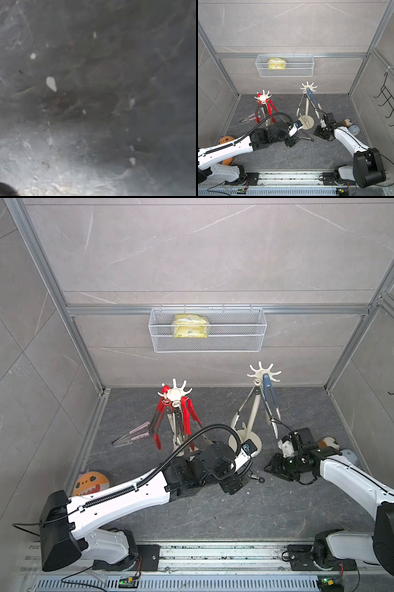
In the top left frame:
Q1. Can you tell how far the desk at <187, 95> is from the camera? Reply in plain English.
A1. I'd estimate 0.131 m.

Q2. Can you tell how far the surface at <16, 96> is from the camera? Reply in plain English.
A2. I'd estimate 0.136 m.

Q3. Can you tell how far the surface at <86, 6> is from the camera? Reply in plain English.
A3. I'd estimate 0.128 m.

